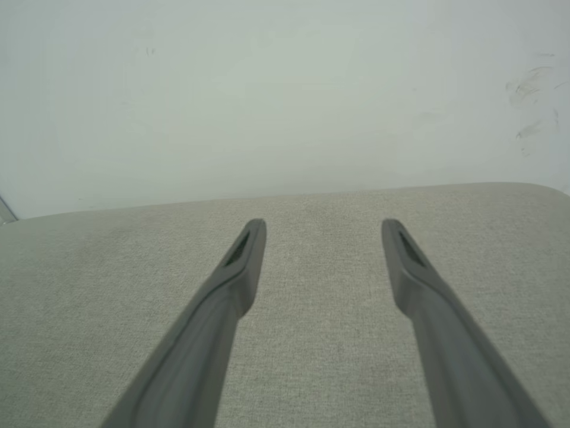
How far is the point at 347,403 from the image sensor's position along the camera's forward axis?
207 millimetres

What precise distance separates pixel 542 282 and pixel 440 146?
16.09 inches

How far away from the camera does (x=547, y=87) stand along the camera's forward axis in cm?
49.2

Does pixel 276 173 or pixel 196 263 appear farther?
pixel 276 173

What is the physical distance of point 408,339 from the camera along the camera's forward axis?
0.771 ft

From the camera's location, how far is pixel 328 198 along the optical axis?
0.470 metres

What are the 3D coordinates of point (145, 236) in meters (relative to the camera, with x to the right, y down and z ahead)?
(-0.205, 0.034, 0.454)

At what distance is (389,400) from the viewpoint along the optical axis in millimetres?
202

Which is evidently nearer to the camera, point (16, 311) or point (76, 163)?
point (16, 311)

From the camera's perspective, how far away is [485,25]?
46.8 cm

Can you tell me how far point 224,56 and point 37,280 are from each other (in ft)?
1.605

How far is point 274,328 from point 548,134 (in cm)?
67.7

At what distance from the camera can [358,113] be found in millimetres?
593

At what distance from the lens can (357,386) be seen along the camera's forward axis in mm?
215

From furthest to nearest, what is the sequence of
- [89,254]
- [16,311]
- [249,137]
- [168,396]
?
1. [249,137]
2. [89,254]
3. [16,311]
4. [168,396]

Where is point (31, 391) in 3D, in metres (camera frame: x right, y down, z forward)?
(-0.225, 0.158, 0.269)

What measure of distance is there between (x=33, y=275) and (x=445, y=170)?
0.753 metres

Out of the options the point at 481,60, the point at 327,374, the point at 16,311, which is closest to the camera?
the point at 327,374

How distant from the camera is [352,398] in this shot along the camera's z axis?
0.683ft

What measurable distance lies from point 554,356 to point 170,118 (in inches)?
29.62

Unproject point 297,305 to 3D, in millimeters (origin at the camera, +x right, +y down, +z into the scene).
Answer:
(13, 90, 287)

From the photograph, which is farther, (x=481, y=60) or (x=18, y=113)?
(x=18, y=113)

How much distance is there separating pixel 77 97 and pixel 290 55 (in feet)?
1.665
